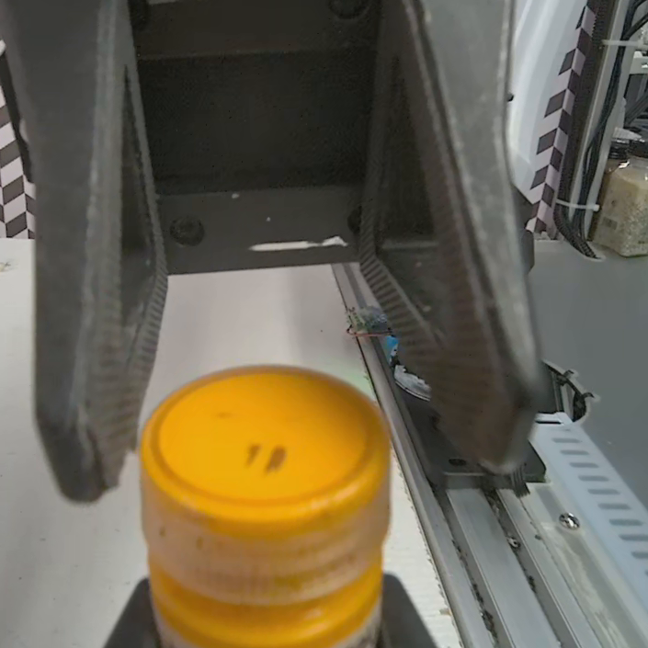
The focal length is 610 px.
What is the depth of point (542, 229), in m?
0.680
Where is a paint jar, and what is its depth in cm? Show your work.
Pixel: (264, 454)
Edges: (149, 561), (380, 561)
Apparent size = 380 - 149 = 231 px
Real size ≈ 2.7 cm
Depth = focal length * real size / apparent size = 610 * 2.7 / 231 = 7.1 cm
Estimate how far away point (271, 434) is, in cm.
7.7
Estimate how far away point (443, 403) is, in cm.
7.8
